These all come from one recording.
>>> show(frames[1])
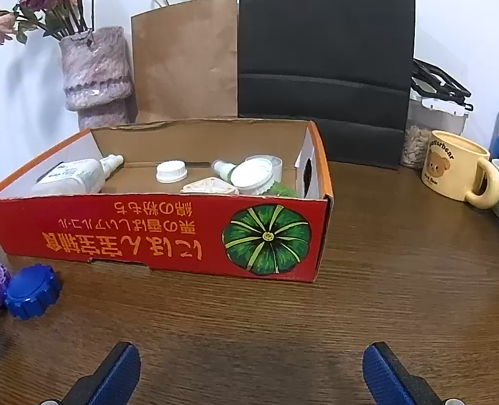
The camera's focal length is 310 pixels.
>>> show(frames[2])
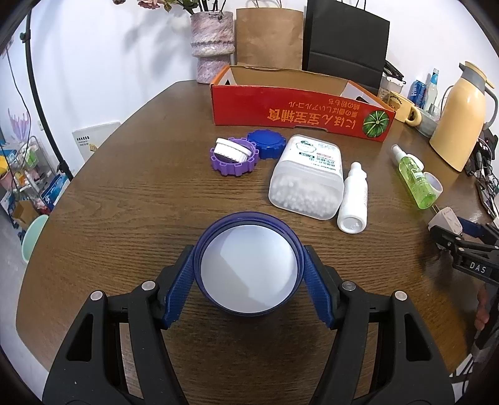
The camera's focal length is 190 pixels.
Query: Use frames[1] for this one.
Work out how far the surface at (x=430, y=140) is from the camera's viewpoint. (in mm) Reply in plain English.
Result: Depth: 373 mm.
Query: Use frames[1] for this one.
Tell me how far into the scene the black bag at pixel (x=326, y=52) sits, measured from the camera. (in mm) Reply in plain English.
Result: It's about 385 mm away.
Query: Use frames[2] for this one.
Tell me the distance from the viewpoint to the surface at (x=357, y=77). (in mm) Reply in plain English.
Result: Roughly 427 mm from the viewpoint.
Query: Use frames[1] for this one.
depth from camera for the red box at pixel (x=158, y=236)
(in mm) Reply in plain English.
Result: About 208 mm.
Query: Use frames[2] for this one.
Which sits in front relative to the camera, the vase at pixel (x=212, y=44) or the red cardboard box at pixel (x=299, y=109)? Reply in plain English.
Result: It's the red cardboard box.
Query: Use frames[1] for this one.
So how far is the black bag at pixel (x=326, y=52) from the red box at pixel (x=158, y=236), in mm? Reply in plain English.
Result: 342 mm
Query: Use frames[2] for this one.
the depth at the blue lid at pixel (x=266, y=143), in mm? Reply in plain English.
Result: 228 mm, roughly.
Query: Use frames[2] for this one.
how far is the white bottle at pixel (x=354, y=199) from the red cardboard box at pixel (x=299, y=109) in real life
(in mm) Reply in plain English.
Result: ~177 mm
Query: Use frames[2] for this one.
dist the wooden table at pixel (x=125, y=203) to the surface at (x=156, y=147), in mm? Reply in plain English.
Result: Roughly 106 mm in a straight line.
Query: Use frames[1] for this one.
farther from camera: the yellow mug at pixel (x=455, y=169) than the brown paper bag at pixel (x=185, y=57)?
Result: No
